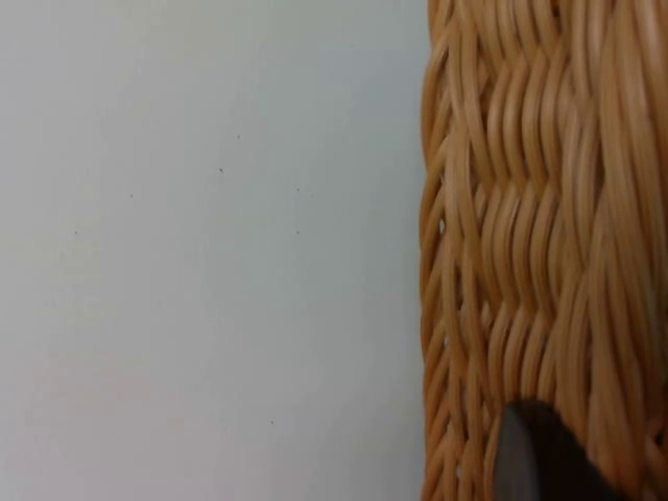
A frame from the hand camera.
**Question:** Which one is farther, camera-wise: the spot at pixel (9,447) or the spot at pixel (278,385)? Reply in plain English.
**Answer:** Of the pair the spot at pixel (9,447) and the spot at pixel (278,385), the one farther out is the spot at pixel (278,385).

**Question:** Which one is farther, camera-wise: the spot at pixel (405,379) or the spot at pixel (150,457)? Reply in plain English.
**Answer:** Of the pair the spot at pixel (405,379) and the spot at pixel (150,457), the one farther out is the spot at pixel (405,379).

**Question:** I need to know: is the spot at pixel (262,260) over 20in from the camera? (Y/N)
**Answer:** N

**Question:** how about the spot at pixel (302,401), is it farther than 20in from the camera
(Y/N)
**Answer:** N

**Question:** Say how far the spot at pixel (150,457) is from the spot at pixel (278,385). Reply in plain English.
**Answer:** The Euclidean distance from the spot at pixel (150,457) to the spot at pixel (278,385) measures 2in.

